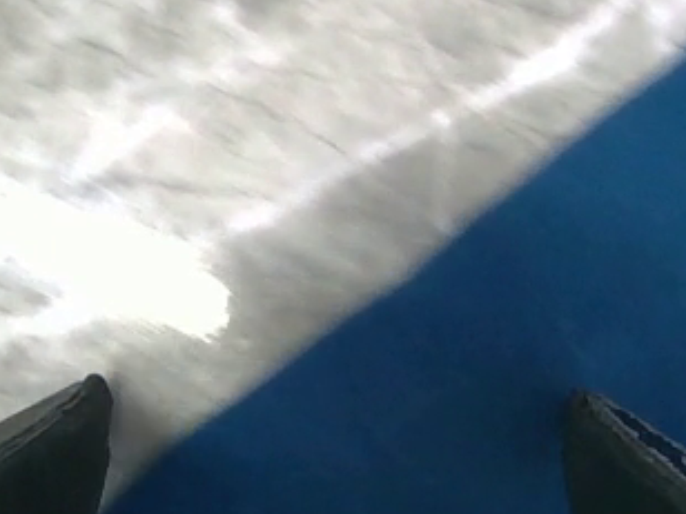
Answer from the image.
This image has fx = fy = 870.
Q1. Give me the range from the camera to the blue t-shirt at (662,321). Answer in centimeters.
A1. 15.9 centimeters

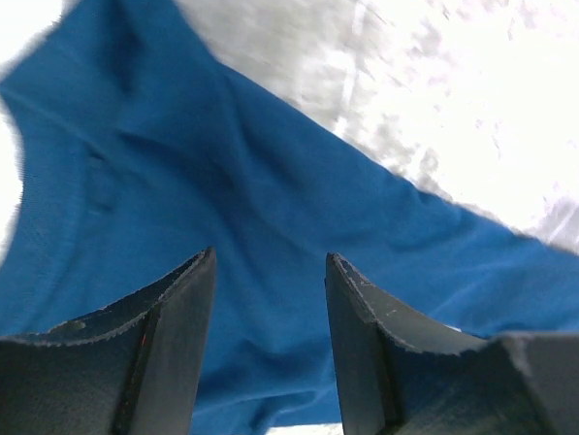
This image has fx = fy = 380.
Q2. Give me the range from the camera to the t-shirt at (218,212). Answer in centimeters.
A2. 19.4 centimeters

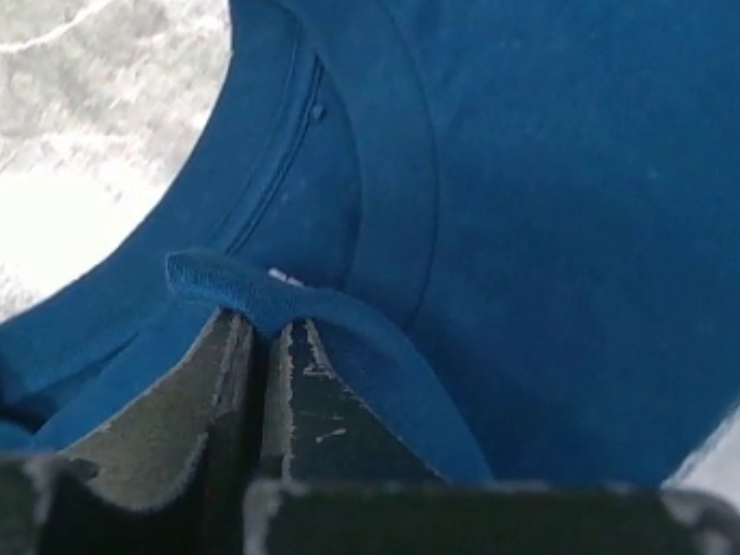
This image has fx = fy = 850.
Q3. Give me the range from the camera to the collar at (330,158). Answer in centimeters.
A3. 23.7 centimeters

